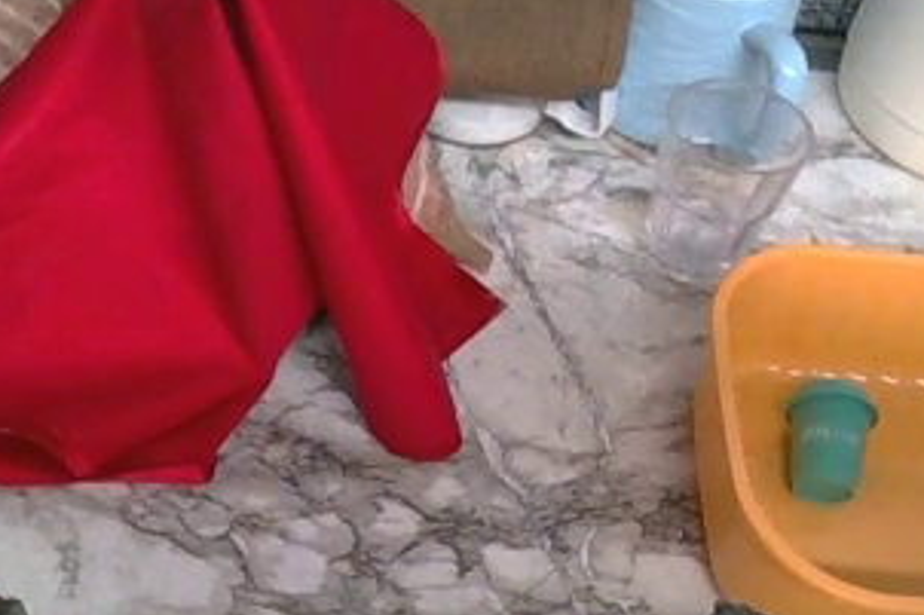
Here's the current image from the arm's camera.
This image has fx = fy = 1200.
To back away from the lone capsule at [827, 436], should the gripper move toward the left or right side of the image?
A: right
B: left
B: left

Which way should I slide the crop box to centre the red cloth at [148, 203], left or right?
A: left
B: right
A: left

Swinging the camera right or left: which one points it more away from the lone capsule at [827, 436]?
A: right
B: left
B: left

